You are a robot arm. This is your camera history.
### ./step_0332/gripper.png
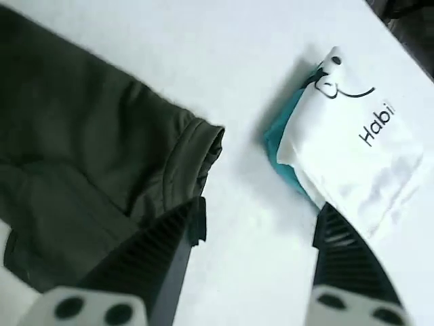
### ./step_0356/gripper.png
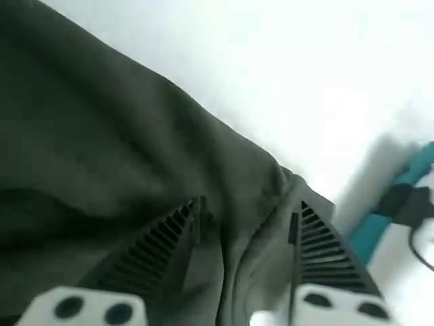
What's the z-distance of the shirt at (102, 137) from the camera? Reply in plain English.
From where the picture was taken, the shirt at (102, 137) is about 14.0 cm away.
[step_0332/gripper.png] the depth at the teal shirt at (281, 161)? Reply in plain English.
Relative to the camera, the teal shirt at (281, 161) sits at a depth of 27.2 cm.
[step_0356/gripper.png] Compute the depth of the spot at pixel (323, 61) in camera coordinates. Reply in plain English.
The range from the camera to the spot at pixel (323, 61) is 16.5 cm.
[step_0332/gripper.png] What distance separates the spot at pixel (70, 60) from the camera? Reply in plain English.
Measured from the camera, the spot at pixel (70, 60) is 25.1 cm away.
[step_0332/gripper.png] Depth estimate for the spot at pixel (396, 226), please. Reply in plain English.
Seen from the camera, the spot at pixel (396, 226) lies at a depth of 36.5 cm.
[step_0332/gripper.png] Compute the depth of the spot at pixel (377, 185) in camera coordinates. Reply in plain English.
Along the camera's viewing axis, the spot at pixel (377, 185) is 30.8 cm out.
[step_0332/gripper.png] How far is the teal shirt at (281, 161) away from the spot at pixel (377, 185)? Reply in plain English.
From the teal shirt at (281, 161) to the spot at pixel (377, 185) it is 11.2 cm.
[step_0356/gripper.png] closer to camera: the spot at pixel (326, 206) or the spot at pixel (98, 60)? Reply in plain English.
Between the spot at pixel (326, 206) and the spot at pixel (98, 60), the one closer to the camera is the spot at pixel (98, 60).
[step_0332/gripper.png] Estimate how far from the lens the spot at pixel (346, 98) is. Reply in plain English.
The spot at pixel (346, 98) is at a depth of 31.1 cm.
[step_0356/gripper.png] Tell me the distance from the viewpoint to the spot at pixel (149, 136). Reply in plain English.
From the lens, the spot at pixel (149, 136) is about 14.0 cm away.
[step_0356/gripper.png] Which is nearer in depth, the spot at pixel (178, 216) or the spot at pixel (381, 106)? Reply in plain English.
Between the spot at pixel (178, 216) and the spot at pixel (381, 106), the one that comes first in depth is the spot at pixel (178, 216).
